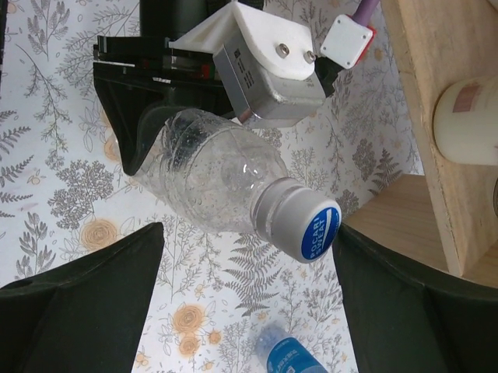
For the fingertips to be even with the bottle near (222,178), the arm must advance 1.7 centimeters.
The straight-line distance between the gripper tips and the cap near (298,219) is 3.5 centimeters.
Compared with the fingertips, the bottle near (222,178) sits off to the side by 1.2 centimeters left.
